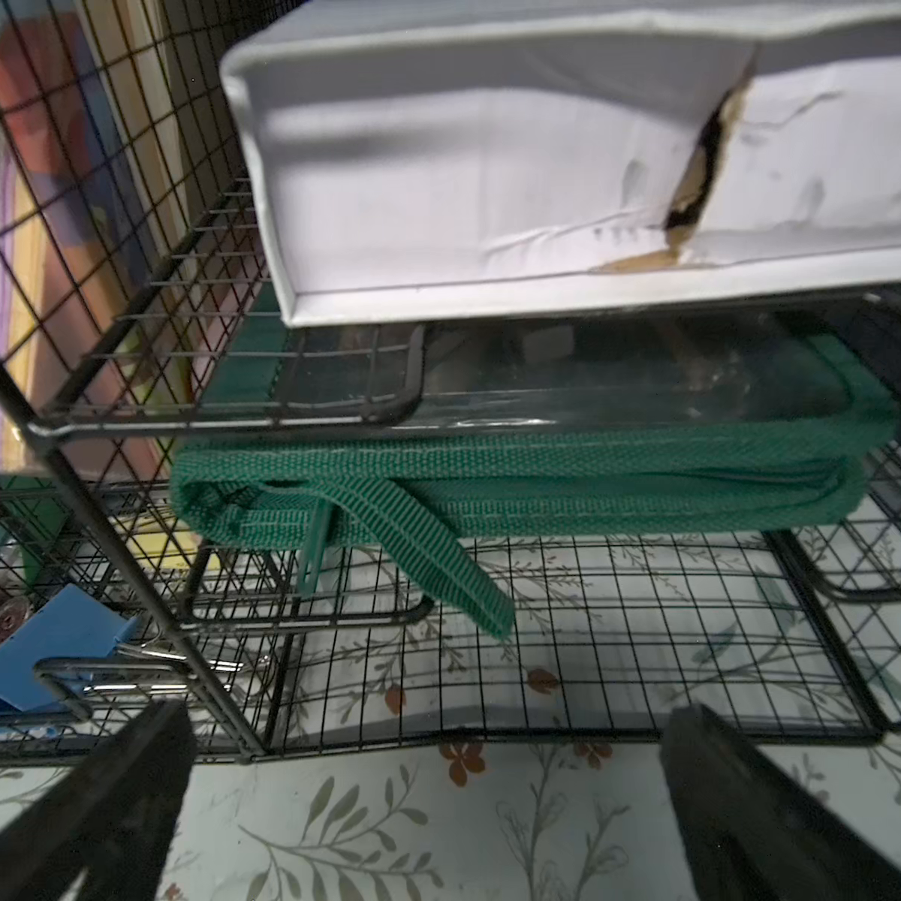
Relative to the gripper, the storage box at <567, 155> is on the right.
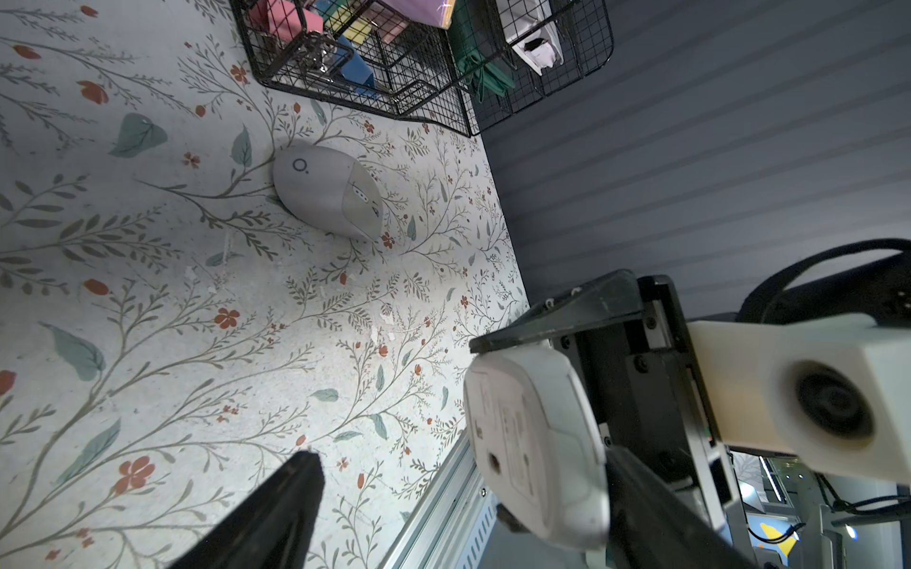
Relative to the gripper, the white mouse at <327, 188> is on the left.
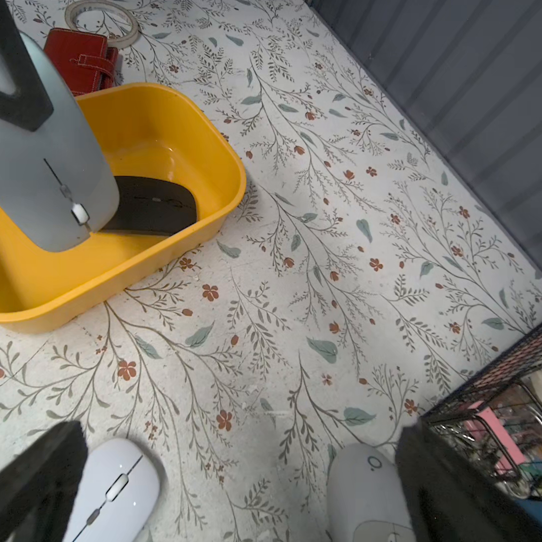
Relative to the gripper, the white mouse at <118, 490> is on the left.
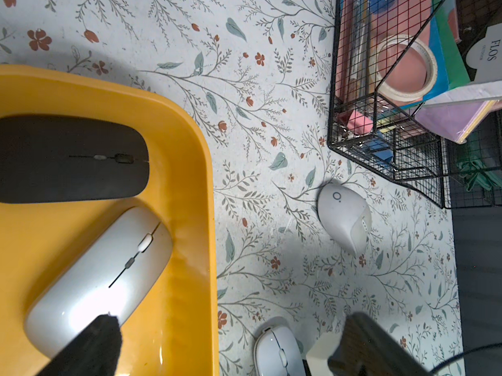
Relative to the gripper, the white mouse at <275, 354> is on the right.
